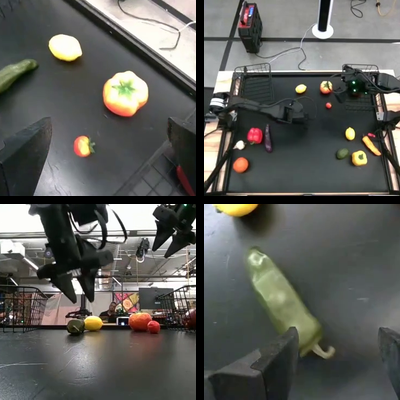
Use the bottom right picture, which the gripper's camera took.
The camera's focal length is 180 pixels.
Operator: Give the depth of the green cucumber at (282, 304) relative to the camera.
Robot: I'd say 6.0in.
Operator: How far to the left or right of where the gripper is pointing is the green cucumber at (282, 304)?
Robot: Roughly 1.8in left.
